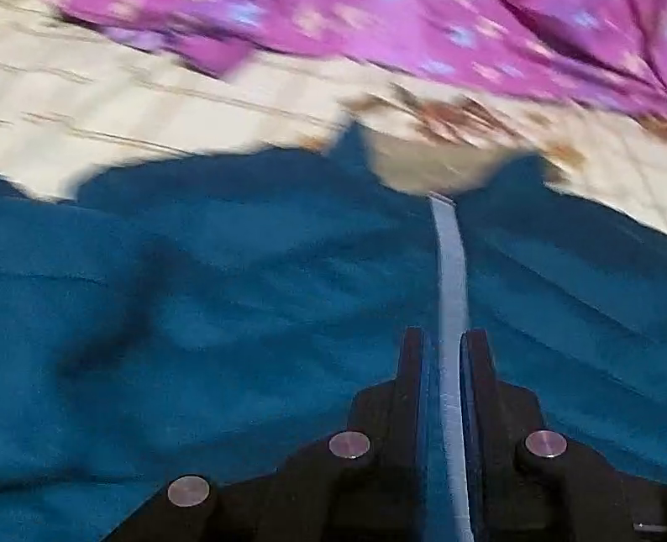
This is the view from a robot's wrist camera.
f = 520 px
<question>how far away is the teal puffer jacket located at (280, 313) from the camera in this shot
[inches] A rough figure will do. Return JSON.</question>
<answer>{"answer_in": 12}</answer>
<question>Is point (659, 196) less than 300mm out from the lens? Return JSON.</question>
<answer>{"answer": false}</answer>
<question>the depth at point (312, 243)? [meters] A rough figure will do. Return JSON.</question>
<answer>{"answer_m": 0.33}</answer>
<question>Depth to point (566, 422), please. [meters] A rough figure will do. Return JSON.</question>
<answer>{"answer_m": 0.27}</answer>
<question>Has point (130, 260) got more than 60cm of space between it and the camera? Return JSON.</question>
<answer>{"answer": false}</answer>
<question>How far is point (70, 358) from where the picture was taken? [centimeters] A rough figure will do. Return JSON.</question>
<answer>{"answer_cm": 23}</answer>
